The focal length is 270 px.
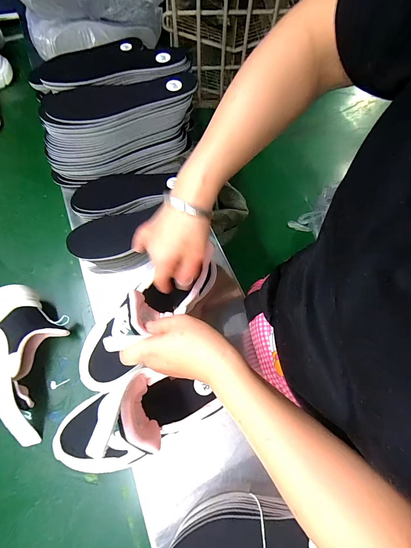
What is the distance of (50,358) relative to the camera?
0.42 metres

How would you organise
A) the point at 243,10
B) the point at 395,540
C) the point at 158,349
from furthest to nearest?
the point at 243,10, the point at 158,349, the point at 395,540

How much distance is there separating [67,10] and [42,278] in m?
0.59

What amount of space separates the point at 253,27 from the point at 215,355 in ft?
5.36

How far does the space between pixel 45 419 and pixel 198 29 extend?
1.62 meters

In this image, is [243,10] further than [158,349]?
Yes

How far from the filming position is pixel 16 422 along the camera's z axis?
0.36 m

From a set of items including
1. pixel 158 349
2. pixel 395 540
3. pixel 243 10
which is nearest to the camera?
pixel 395 540

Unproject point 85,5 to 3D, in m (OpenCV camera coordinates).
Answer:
(-0.266, -0.594, 0.601)

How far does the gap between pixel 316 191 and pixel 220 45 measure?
3.366 ft

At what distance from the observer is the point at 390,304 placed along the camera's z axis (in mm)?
166

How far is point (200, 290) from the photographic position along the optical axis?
0.35 metres

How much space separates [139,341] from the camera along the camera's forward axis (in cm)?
26.8

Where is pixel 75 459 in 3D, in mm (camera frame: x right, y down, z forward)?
(-152, 217, 317)

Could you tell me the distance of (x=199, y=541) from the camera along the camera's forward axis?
0.28 metres

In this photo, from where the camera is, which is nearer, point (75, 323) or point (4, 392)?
point (4, 392)

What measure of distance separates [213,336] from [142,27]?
82.0cm

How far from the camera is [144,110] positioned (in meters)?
0.46

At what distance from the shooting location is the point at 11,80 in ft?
2.30

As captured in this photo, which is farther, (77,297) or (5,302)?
(77,297)

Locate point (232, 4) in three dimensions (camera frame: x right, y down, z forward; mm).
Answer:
(118, -1178, 1190)

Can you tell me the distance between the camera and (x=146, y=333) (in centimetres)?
29.2

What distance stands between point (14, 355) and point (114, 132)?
381 mm
